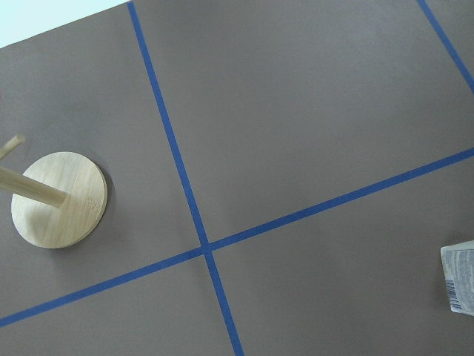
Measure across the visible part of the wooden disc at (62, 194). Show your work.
Physical span ≈ 12.5 cm
Edges: (38, 245), (81, 156)
Span in pixels = √((81 - 38)² + (245 - 156)²) = 99 px
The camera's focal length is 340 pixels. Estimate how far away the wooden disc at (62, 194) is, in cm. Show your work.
Distance = focal length · physical span / span in pixels = 340 · 12.5 / 99 = 42.9 cm
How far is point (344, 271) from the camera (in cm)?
40.8
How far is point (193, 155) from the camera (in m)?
0.46
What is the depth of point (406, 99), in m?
0.46
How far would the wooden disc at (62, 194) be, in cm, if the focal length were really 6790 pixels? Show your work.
Distance = focal length · physical span / span in pixels = 6790 · 12.5 / 99 = 857.3 cm
